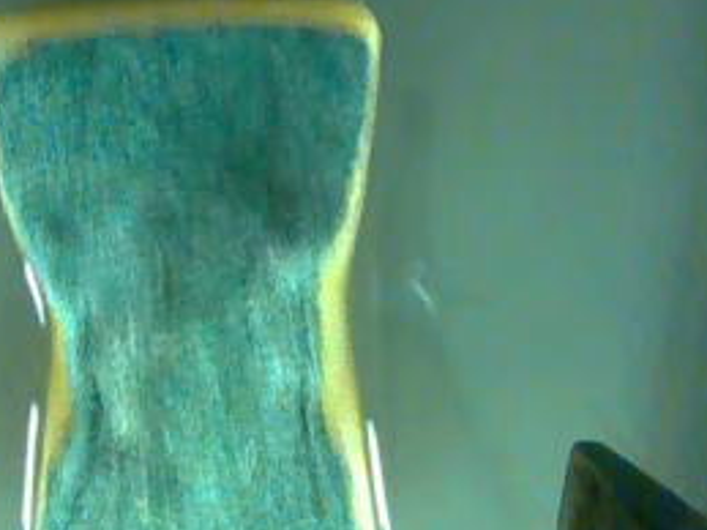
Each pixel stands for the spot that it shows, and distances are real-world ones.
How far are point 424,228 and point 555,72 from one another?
0.033 meters

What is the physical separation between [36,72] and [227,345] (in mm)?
45

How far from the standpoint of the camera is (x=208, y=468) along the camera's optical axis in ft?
0.420

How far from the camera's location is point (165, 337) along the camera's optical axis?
0.123 meters

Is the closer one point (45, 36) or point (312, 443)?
point (45, 36)

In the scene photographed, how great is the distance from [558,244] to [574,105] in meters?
0.023

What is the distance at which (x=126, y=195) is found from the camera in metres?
0.115

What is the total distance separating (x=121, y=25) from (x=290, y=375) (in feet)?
0.176

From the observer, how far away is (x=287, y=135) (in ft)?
0.378

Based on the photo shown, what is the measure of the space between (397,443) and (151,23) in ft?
0.286

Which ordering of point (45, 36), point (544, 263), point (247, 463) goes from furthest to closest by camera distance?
point (544, 263), point (247, 463), point (45, 36)

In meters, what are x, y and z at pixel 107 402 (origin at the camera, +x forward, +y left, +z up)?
(0.127, 0.035, -0.020)

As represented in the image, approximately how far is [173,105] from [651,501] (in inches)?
2.77

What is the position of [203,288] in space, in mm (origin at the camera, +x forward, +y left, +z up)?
(121, 21, -3)

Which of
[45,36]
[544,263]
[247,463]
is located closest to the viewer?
[45,36]

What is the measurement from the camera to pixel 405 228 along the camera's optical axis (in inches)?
5.84

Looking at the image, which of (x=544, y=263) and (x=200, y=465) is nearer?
(x=200, y=465)

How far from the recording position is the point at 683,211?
0.152 metres

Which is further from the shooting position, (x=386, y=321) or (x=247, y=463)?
(x=386, y=321)

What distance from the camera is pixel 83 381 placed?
0.126 m

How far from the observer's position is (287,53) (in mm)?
112

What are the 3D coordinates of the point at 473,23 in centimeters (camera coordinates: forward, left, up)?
(13.8, -1.9, 3.8)

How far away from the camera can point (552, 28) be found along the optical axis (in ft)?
0.459
